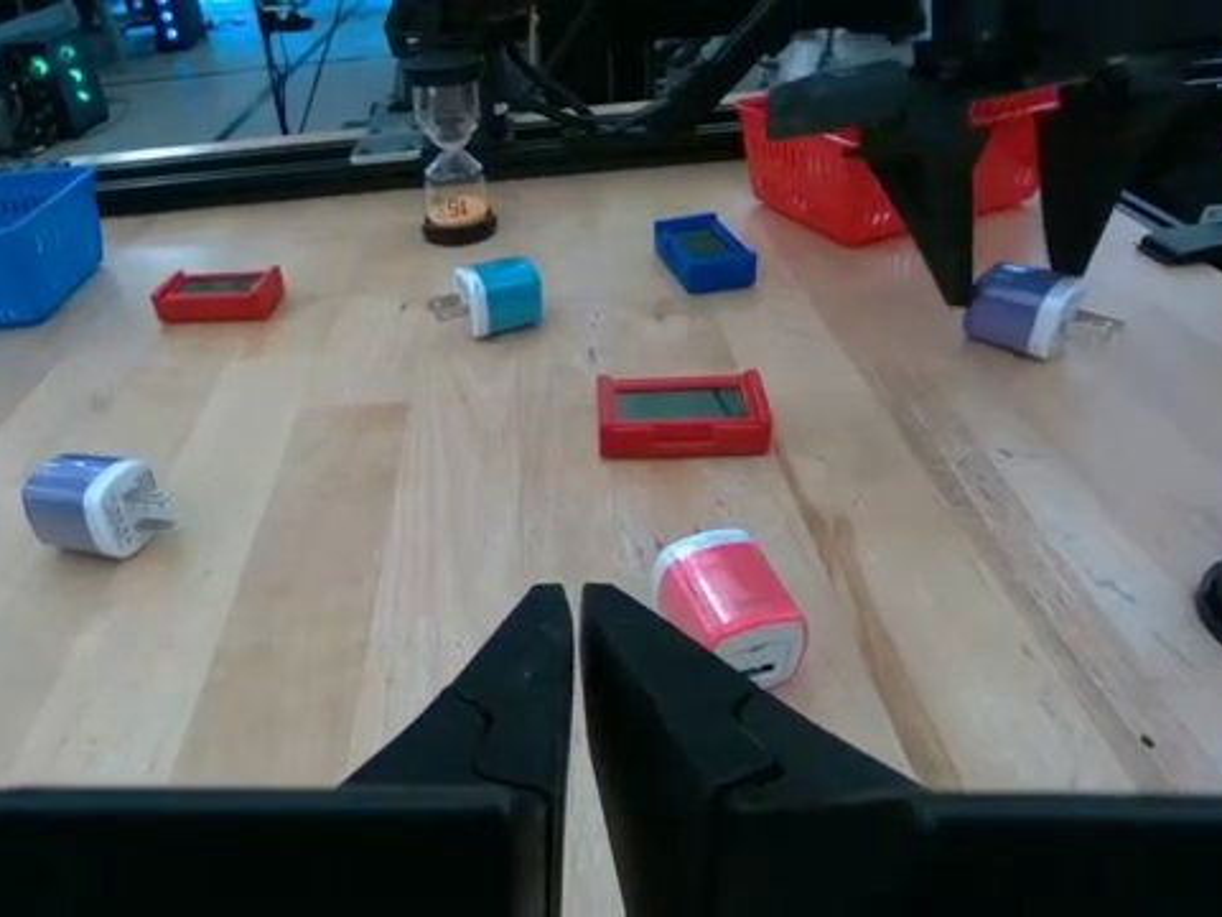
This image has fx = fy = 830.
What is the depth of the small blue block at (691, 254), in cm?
41.5
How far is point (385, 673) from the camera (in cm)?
23.7
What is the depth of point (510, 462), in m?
0.312
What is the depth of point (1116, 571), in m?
0.240
